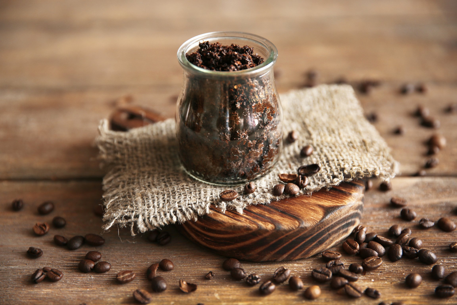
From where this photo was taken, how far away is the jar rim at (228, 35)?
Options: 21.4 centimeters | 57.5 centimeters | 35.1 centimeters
35.1 centimeters
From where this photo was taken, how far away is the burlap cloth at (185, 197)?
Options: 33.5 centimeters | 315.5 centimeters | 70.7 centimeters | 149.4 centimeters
33.5 centimeters
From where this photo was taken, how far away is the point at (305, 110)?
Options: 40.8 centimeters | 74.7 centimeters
40.8 centimeters
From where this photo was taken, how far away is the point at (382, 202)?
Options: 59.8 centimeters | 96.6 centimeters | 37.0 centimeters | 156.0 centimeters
37.0 centimeters
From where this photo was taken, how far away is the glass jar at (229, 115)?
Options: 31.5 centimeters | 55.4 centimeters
31.5 centimeters
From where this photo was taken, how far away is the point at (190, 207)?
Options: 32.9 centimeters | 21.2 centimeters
32.9 centimeters
